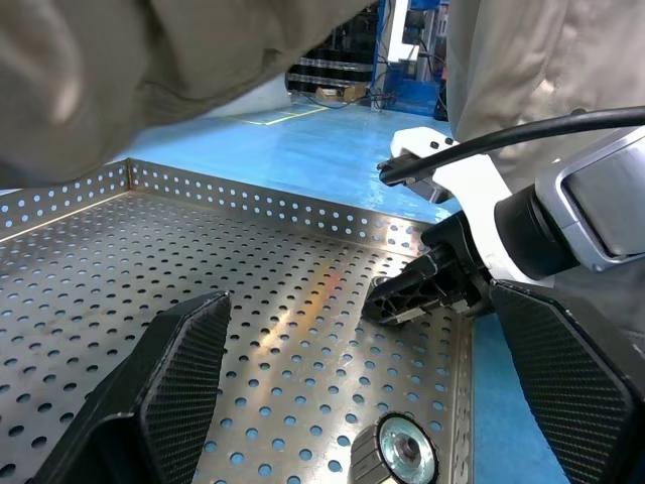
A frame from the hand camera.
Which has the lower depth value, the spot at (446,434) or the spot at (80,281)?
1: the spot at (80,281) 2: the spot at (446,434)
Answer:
2
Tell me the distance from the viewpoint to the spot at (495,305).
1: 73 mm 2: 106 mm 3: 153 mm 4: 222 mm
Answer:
2
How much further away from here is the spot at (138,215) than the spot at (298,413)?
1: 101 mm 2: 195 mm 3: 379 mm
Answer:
2
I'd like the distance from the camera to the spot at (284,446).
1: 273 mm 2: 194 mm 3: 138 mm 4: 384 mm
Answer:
2
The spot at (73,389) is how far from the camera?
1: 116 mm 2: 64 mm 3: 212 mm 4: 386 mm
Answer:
3
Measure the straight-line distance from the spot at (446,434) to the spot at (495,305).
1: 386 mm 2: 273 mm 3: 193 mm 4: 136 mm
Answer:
4
